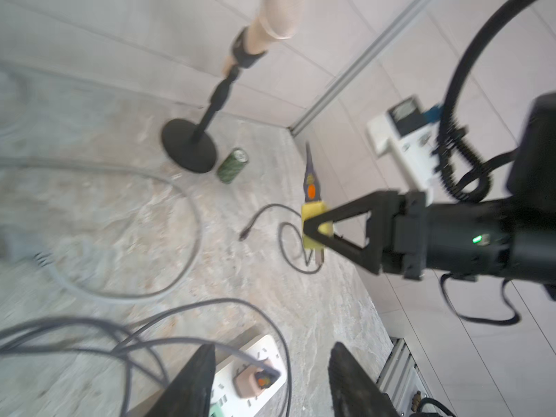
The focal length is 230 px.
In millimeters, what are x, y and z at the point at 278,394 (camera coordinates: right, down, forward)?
(1, 283, 364)

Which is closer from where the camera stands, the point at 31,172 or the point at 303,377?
the point at 31,172

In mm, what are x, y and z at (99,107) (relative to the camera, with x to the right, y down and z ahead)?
(-291, -153, 379)

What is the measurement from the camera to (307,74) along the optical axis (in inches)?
25.18

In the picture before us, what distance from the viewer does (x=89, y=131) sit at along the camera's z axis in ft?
1.151

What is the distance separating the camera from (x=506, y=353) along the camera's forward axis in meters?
0.557

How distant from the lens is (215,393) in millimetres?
280

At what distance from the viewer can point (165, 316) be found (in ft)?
0.994

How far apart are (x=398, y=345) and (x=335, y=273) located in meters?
0.288

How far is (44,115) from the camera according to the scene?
0.319 m

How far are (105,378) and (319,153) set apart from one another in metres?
0.738

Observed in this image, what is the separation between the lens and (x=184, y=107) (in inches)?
20.12

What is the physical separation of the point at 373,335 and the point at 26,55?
0.849 metres

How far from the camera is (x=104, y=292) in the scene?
0.275 m

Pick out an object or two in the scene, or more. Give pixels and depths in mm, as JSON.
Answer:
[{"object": "green can", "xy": [232, 165], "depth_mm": 459}]

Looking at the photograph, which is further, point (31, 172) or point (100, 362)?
point (31, 172)

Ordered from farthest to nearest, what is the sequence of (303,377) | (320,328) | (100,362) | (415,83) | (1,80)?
(415,83), (320,328), (303,377), (1,80), (100,362)

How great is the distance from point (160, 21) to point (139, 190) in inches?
10.35
